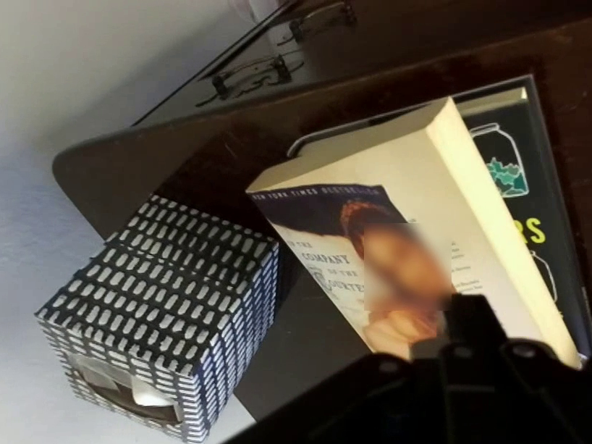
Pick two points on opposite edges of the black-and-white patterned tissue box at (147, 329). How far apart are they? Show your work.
True size: about 16.7 cm
Edges: (104, 406), (212, 215)
Apparent size = sqrt((212 - 104)^2 + (406 - 215)^2) = 219 px
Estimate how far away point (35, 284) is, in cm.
67.5
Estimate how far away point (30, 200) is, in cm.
67.1
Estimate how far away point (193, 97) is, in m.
0.464
